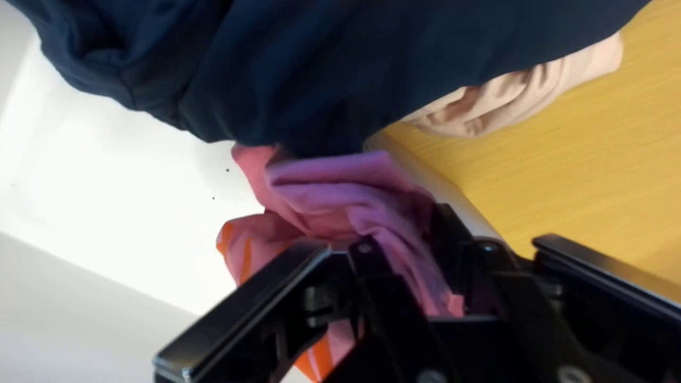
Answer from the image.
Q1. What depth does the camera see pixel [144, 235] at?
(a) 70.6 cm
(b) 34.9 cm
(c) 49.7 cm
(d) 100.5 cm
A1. b

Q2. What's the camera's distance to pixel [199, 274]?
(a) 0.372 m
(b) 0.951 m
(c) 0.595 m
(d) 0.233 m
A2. a

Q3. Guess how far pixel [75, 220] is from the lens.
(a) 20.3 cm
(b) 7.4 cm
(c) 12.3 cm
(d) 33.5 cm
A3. d

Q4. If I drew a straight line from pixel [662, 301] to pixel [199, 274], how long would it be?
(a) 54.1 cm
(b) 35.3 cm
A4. b

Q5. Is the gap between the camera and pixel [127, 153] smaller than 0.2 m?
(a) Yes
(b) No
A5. b

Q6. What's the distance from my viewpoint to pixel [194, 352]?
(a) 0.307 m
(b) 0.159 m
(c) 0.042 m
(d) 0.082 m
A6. d

